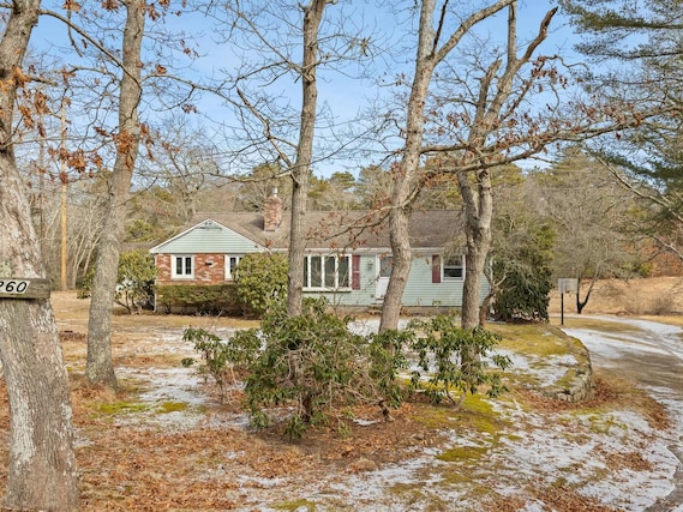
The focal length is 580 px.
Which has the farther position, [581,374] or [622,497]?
[581,374]

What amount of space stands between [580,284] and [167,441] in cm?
2705

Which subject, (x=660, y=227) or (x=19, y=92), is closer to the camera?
(x=19, y=92)

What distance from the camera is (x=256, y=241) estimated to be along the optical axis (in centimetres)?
2280

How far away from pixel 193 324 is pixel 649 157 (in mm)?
14118

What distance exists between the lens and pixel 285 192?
36469mm

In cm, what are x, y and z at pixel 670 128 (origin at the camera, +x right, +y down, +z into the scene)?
(427, -165, 747)

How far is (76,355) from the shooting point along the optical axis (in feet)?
37.2

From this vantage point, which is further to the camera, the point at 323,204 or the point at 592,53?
the point at 323,204

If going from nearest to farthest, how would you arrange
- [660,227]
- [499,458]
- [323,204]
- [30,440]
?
1. [30,440]
2. [499,458]
3. [660,227]
4. [323,204]

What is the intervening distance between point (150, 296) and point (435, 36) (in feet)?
57.2

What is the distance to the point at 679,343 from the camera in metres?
18.3

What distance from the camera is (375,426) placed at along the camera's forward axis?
6926 mm

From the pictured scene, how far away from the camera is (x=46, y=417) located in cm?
391

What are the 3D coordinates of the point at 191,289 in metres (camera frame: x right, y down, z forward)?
(-5.36, 1.20, 20.96)

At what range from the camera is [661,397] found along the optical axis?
34.6ft

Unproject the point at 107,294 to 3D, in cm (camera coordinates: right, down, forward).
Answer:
(-317, 52, 798)

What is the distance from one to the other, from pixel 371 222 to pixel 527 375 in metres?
4.16

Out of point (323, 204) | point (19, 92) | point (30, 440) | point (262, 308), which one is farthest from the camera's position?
point (323, 204)

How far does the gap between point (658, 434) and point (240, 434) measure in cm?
588

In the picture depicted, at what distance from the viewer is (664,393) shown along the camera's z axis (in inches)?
428

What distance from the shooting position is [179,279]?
75.6 ft

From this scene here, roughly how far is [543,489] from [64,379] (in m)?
4.30
